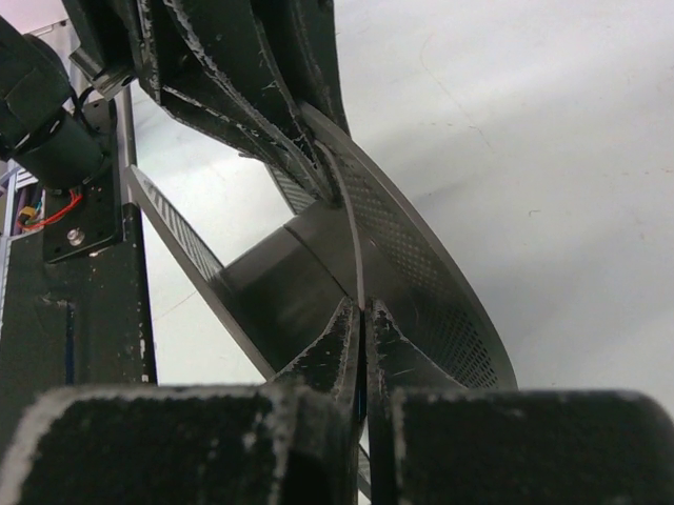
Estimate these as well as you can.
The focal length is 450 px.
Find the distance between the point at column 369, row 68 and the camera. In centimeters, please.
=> 46.0
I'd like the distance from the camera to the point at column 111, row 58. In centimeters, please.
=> 16.3
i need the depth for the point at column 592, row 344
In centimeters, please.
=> 28.3
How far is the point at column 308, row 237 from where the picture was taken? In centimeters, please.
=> 19.8
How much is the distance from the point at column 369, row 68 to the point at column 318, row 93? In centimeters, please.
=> 32.9
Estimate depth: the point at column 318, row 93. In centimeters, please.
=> 16.0
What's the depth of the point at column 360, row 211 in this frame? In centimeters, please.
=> 17.7
